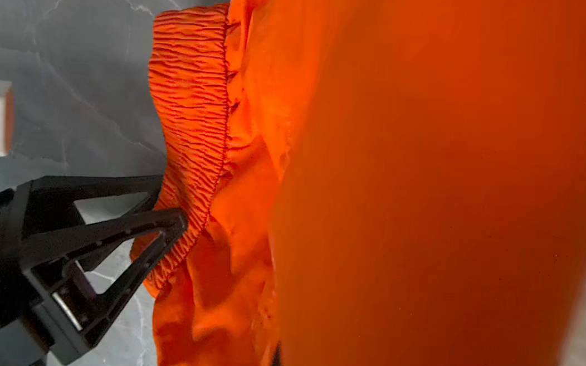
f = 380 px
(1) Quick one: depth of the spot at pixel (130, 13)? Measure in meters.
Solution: 0.264
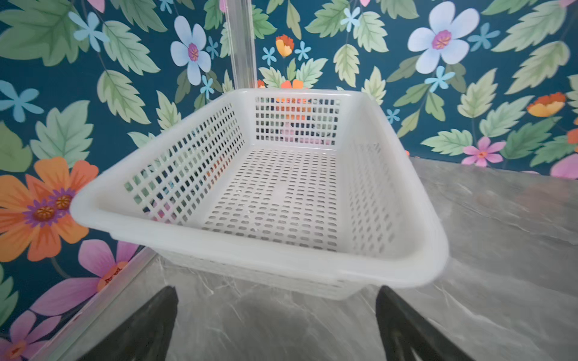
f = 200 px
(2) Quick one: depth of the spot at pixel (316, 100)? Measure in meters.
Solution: 0.383
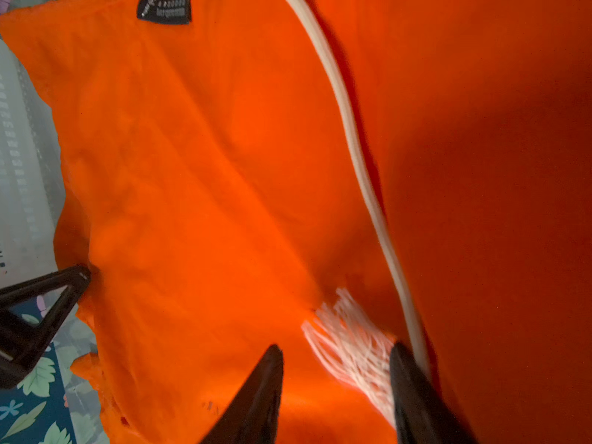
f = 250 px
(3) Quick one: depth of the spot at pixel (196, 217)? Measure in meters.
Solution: 0.145
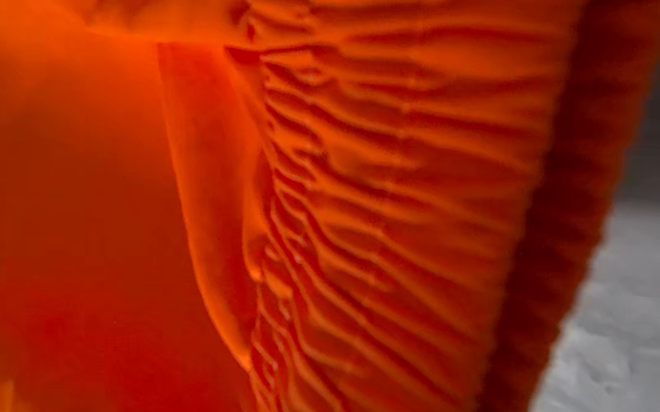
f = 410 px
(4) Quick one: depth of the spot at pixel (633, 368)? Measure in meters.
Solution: 0.112
